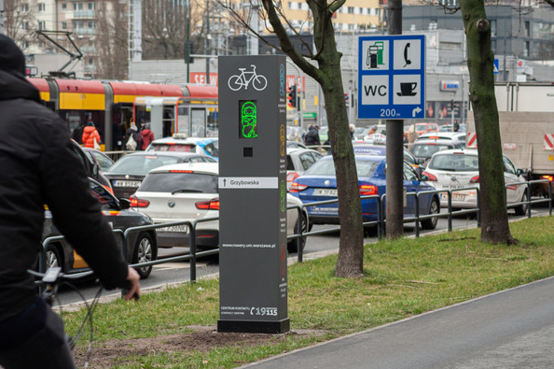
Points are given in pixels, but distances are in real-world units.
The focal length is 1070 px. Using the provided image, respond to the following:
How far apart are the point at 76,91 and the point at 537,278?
90.5 feet

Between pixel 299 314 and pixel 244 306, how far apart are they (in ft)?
3.92

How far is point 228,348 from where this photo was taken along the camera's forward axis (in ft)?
28.1

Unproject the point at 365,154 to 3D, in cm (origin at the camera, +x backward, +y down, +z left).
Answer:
(-2182, -61, -179)

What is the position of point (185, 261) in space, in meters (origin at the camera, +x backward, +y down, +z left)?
(-13.07, 0.93, 1.12)

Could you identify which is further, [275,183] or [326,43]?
[326,43]

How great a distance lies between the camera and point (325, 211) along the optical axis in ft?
62.3

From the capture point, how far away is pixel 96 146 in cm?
3438

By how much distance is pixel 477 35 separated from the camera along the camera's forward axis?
16.4 m

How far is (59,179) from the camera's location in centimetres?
334

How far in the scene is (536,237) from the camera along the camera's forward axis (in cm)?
1834

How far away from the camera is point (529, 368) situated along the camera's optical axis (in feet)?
25.6

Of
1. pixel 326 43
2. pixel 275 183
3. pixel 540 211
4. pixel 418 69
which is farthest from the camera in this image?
pixel 540 211

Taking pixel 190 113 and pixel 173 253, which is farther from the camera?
pixel 190 113

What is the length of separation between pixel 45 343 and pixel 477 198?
1750 centimetres

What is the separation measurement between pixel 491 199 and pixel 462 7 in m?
3.04

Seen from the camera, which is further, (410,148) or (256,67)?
(410,148)

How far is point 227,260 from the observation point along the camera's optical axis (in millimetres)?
9324

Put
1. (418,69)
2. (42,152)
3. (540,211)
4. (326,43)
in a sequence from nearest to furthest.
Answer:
(42,152), (326,43), (418,69), (540,211)

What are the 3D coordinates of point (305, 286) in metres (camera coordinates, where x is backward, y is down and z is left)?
(-12.19, 1.15, -0.32)

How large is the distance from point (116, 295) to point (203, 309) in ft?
5.98

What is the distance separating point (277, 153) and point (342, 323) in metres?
1.75

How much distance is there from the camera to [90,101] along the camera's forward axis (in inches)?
1545
